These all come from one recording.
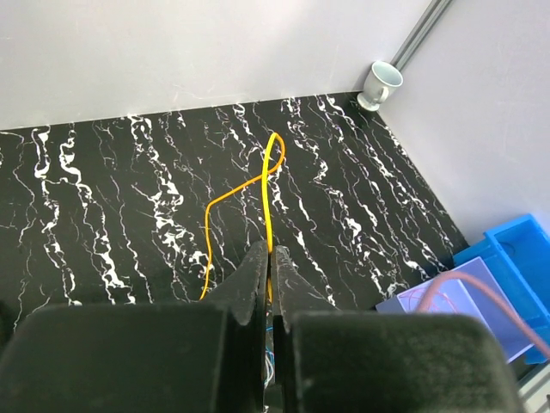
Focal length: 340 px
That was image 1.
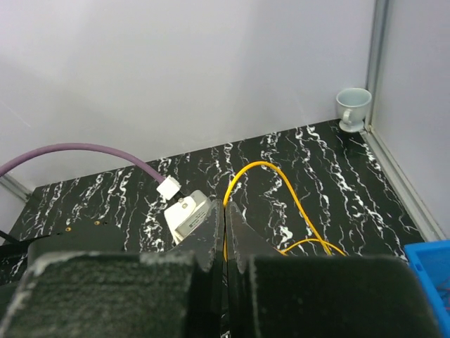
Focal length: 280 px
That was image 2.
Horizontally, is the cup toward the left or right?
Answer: Right.
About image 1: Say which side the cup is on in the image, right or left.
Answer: Right.
